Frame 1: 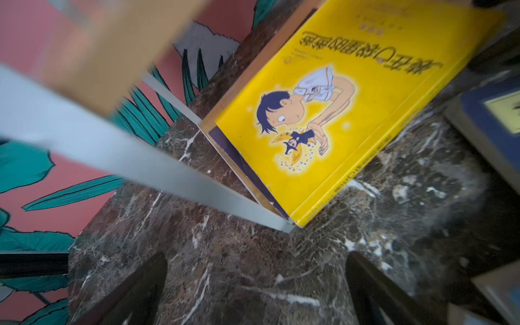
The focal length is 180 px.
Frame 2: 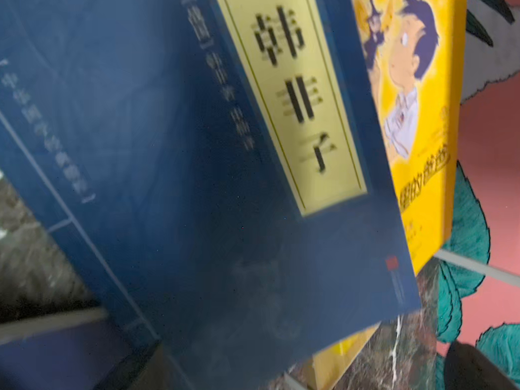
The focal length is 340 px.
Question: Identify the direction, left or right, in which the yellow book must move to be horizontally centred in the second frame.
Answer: left

